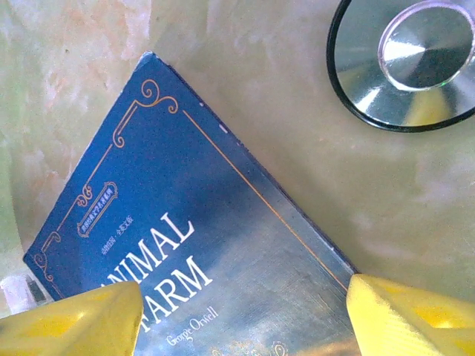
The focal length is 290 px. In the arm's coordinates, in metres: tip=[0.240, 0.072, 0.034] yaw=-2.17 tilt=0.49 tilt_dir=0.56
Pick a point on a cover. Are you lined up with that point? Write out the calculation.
Cover: at (186, 223)
Going straight down, the gripper lands at: (258, 273)
Offset right in the image ~ -0.029 m
Offset up in the image ~ 0.015 m
Image right, in the arm's axes = (cos(yaw), sin(yaw)) = (cos(-2.17), sin(-2.17)) = (-0.564, -0.826)
Image up, in the arm's axes = (-sin(yaw), cos(yaw)) = (0.826, -0.564)
Move = offset right * image right + offset up * image up = -0.029 * (-0.564, -0.826) + 0.015 * (0.826, -0.564) = (0.029, 0.015) m
Target = tip + move = (0.240, 0.072) + (0.029, 0.015) = (0.269, 0.087) m
Distance to move = sqrt(0.029**2 + 0.015**2) = 0.033 m
Lined up (within 0.02 m)? 0.033 >= 0.02, so no
